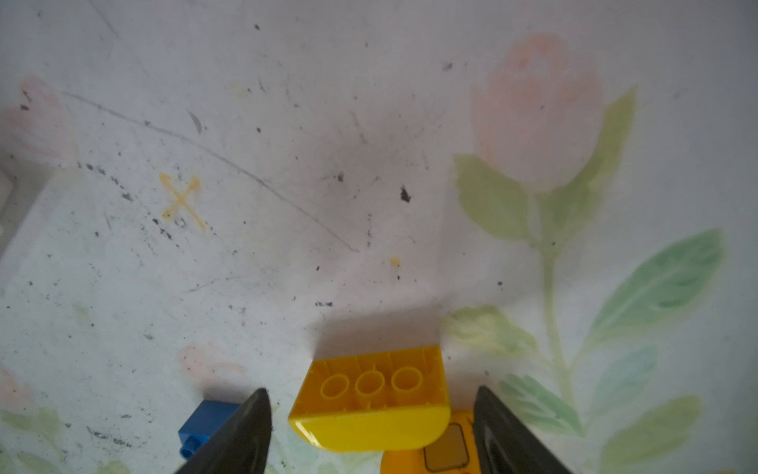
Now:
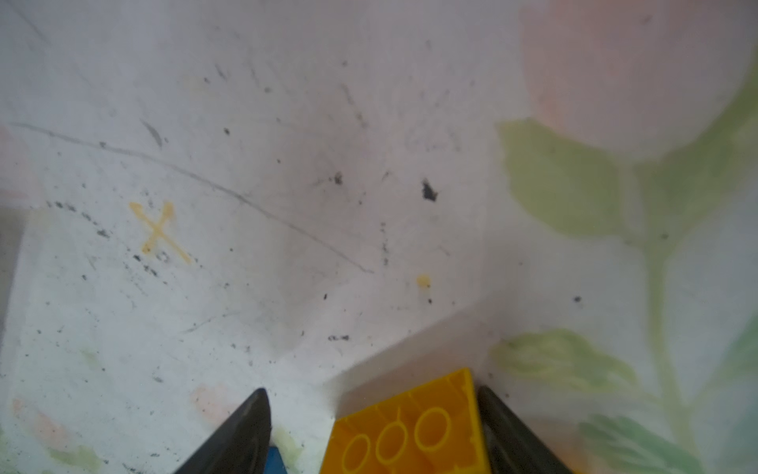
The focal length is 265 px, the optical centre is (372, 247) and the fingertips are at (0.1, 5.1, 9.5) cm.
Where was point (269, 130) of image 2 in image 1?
[293, 134]
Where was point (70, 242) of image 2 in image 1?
[91, 200]
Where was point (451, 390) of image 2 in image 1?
[425, 357]
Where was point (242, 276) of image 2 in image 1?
[250, 246]
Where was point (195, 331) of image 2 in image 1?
[196, 291]
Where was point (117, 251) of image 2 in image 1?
[137, 213]
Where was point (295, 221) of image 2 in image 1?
[302, 205]
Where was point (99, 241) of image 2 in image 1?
[122, 203]
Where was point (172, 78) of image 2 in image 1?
[221, 83]
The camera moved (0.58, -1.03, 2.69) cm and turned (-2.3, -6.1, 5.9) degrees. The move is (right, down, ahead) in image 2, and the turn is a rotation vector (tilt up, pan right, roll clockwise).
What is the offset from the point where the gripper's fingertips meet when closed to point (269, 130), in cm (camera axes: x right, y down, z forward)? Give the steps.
Match in image 1: (293, 134)
Lens distortion: small
With the camera's turn undone = (293, 134) rotated by (2.3, 6.1, -5.9) degrees = (310, 132)
Disparity in x = 310 - 269 = 41 px
Pixels from centre = 310 - 372 = -62 px
Depth = (focal length * move right - pixels from centre * move ahead) / disparity = (265 * 0.58 - (-62) * 2.69) / 41 = (153.7 - (-166.78)) / 41 = 320.48 / 41 = 7.8 cm
Right of the camera ~ -3.0 cm
Down from the camera ~ -3.2 cm
From the fingertips = (right, down, depth) - fingertips = (-3.0, -3.2, 7.8) - (0.1, 5.1, 9.5) = (-3.1, -8.3, -1.7) cm
If I closed now, would that point be between the fingertips? no
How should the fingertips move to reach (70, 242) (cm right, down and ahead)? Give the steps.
Match in image 1: (91, 200)
Lens distortion: small
With the camera's turn undone = (91, 200) rotated by (2.3, 6.1, -5.9) degrees = (140, 219)
Disparity in x = 140 - 70 = 70 px
Pixels from centre = 140 - 372 = -232 px
Depth = (focal length * move right - pixels from centre * move ahead) / disparity = (265 * 0.58 - (-232) * 2.69) / 70 = (153.7 - (-624.08)) / 70 = 777.78 / 70 = 11.1 cm
Right of the camera = (x - centre x) * depth / focal length = (70 - 372) * 11.1 / 265 = -12.6 cm
Down from the camera = (y - centre y) * depth / focal length = (242 - 247) * 11.1 / 265 = -0.2 cm
From the fingertips = (right, down, depth) - fingertips = (-12.6, -0.2, 11.1) - (0.1, 5.1, 9.5) = (-12.7, -5.3, 1.6) cm
If I closed now, would that point be between the fingertips? no
